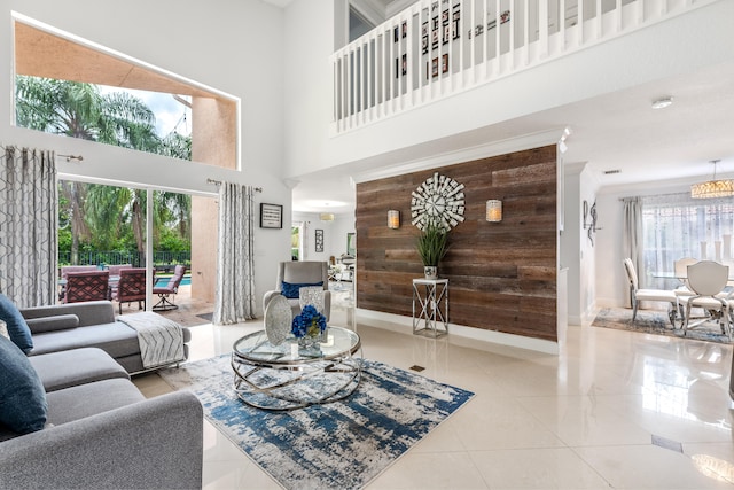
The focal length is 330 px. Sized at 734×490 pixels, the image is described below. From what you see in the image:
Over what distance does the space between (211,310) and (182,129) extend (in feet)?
9.18

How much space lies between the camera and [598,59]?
105 inches

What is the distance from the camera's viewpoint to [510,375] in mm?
2984

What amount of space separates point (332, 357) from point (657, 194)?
7339 millimetres

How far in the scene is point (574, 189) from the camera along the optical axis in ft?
16.6

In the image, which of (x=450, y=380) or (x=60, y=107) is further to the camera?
(x=60, y=107)

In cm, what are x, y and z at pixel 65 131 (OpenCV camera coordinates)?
(-335, -126, 362)

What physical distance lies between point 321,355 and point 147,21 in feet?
15.2

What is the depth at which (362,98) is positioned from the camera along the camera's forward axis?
14.4 ft

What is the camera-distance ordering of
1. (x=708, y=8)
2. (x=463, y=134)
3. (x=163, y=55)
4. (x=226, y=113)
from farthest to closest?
(x=226, y=113) > (x=163, y=55) > (x=463, y=134) > (x=708, y=8)

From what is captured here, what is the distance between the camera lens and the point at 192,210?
4.91 m

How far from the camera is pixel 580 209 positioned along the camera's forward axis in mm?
4992

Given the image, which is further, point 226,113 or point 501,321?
point 226,113

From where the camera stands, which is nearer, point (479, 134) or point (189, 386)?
point (189, 386)

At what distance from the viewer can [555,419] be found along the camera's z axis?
7.28 feet

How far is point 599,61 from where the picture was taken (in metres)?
2.66

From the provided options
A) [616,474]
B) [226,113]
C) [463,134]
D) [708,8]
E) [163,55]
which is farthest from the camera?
[226,113]

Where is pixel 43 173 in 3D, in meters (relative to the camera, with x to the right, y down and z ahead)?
(-3.28, -0.72, 3.29)

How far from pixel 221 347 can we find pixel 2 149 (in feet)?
9.32

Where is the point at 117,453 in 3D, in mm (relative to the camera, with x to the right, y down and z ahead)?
(-828, 693, 1081)

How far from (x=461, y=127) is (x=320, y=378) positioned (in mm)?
2859

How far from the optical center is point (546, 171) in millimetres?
3592

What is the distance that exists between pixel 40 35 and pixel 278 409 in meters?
4.52
